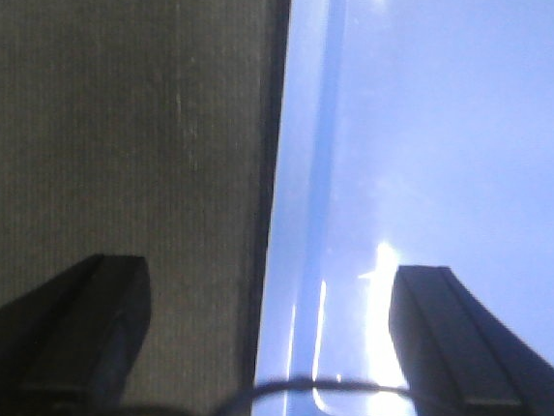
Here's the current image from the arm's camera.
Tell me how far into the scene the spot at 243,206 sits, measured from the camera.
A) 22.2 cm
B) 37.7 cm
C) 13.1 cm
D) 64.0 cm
A) 22.2 cm
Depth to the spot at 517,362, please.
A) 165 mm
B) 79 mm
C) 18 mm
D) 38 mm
B) 79 mm
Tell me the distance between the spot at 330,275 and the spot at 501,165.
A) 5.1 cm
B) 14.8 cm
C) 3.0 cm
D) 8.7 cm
D) 8.7 cm
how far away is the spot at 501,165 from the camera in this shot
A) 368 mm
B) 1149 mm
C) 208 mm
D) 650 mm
C) 208 mm
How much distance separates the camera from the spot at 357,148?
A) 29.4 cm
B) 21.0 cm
B) 21.0 cm
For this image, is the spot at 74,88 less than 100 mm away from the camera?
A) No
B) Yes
A) No
